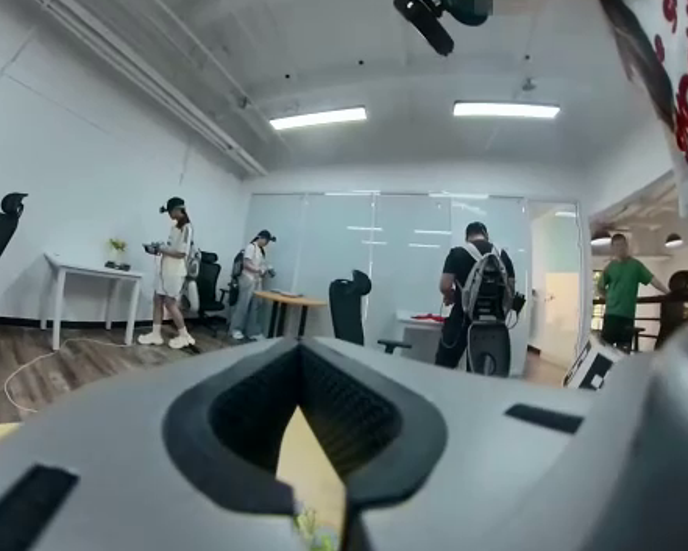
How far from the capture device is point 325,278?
128.65 inches

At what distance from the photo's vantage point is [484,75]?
1.94 m

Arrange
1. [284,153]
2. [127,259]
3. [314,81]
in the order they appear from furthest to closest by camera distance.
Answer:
[284,153], [314,81], [127,259]

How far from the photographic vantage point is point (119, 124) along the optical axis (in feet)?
4.59

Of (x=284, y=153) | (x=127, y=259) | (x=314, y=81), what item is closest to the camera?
(x=127, y=259)

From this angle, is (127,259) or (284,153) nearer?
(127,259)

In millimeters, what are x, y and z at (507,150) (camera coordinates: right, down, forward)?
(2450, -1641, 2871)

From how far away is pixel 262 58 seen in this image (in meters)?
2.05

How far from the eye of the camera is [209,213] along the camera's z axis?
2977 mm

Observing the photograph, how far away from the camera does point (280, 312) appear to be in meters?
2.74

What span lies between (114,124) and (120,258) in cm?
147.2

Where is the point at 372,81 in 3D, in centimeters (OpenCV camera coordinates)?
(43.1, -220.1, 219.8)

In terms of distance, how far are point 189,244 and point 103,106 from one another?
69.05 inches

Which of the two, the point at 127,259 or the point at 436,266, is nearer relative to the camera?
the point at 127,259

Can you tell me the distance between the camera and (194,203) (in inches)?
105.19

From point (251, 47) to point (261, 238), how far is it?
254.4 centimetres

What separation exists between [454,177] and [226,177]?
342.9 cm

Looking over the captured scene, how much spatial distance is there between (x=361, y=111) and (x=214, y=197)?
2408mm

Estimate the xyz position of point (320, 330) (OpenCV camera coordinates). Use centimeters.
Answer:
(-29.9, 73.5, 318.7)

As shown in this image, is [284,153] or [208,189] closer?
[208,189]

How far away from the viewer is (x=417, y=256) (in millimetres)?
3083

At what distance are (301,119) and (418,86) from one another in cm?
162.0

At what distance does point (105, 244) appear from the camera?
1.63 m
